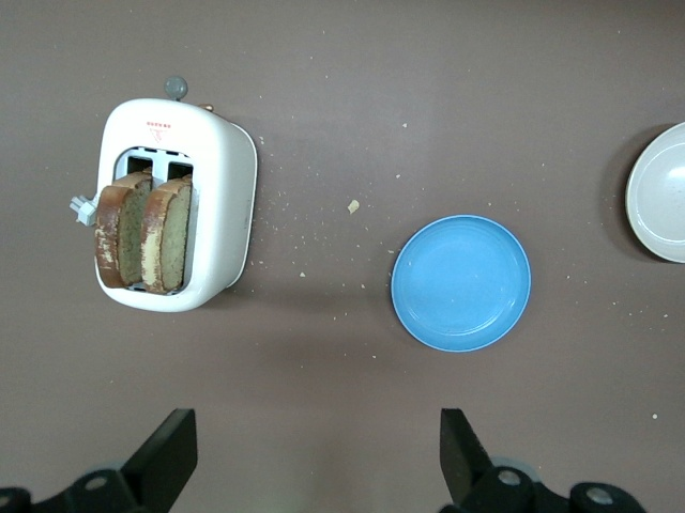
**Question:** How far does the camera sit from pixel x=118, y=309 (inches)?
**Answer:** Close to 23.9 inches.

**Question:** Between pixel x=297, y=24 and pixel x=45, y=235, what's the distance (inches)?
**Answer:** Estimated: 18.2 inches.

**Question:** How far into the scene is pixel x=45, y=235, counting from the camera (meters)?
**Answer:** Somewhere near 0.588 meters.

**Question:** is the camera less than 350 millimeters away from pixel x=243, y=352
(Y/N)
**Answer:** N

